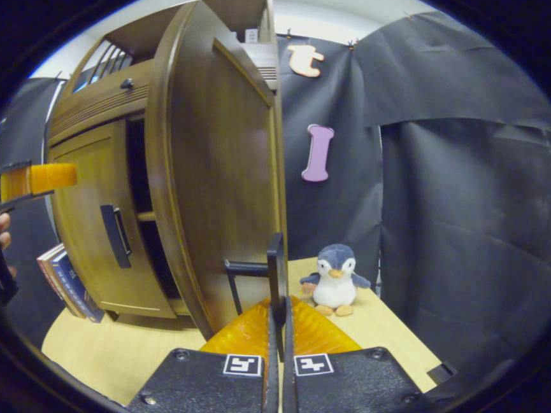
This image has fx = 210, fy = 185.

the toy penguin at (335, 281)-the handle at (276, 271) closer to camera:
The handle
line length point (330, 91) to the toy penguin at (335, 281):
1021 millimeters
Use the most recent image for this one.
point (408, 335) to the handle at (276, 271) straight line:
514 millimeters
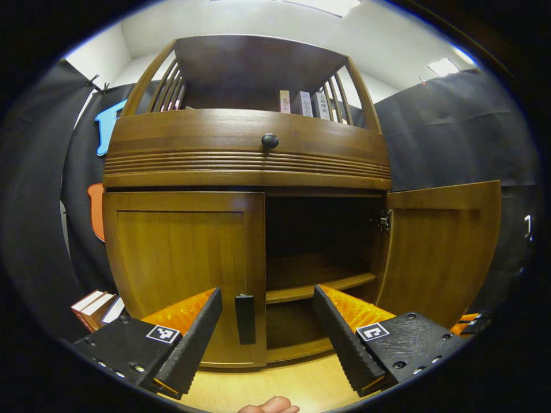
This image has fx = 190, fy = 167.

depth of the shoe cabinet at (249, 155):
228 millimeters
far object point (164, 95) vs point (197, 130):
Point (164, 95)
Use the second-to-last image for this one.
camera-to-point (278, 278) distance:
112 millimeters
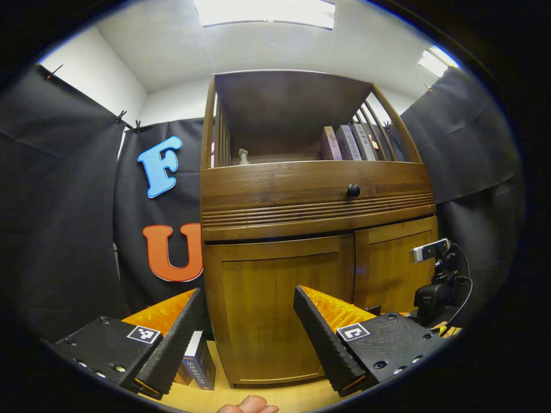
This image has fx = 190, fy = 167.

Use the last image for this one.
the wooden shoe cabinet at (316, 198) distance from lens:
272 millimeters
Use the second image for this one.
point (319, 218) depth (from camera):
564 millimeters
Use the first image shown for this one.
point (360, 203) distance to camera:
1079 millimeters
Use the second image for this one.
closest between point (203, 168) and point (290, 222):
Point (203, 168)
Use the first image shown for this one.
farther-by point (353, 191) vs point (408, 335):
731 millimeters
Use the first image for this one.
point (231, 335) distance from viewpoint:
84 millimeters
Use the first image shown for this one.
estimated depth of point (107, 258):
327 millimeters
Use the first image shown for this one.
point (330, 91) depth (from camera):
903 millimeters
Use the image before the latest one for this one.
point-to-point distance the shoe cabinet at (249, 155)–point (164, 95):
359 millimeters
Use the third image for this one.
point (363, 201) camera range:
278 millimeters
